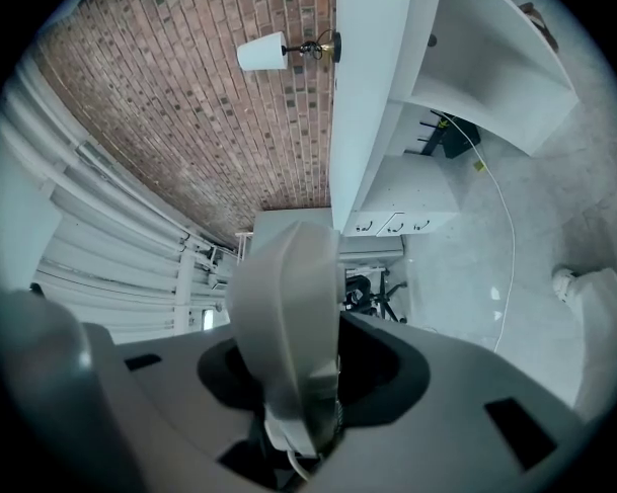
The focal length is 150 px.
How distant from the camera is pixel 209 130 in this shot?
2.326 feet

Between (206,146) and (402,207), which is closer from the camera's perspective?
(402,207)

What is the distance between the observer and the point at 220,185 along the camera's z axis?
1203 millimetres

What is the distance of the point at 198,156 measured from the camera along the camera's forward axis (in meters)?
0.878

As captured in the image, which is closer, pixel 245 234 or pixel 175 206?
pixel 175 206

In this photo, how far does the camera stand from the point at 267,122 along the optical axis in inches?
28.59

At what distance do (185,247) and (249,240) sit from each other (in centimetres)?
84.4

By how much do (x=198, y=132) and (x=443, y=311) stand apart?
6.541 ft

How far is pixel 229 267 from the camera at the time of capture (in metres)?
2.714

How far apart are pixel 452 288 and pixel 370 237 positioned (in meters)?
0.788

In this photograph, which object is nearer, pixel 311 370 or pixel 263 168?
pixel 311 370

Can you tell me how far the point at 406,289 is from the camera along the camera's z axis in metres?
1.290

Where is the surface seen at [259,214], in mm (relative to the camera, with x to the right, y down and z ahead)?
(-498, -329, 1514)

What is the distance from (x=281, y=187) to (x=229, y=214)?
788 mm

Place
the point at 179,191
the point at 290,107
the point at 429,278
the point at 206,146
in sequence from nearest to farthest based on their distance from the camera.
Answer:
1. the point at 290,107
2. the point at 206,146
3. the point at 429,278
4. the point at 179,191

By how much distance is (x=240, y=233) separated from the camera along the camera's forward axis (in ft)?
6.664

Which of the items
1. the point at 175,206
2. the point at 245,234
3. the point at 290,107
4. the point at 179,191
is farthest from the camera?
the point at 245,234

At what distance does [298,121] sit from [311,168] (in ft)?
1.259

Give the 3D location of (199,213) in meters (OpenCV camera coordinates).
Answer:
(-1.309, -0.389, 1.601)

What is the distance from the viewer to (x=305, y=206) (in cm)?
157.6

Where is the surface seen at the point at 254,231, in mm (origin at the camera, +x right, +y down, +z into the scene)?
(-523, -146, 1452)

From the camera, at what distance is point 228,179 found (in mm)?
1148

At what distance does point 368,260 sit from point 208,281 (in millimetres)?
2670
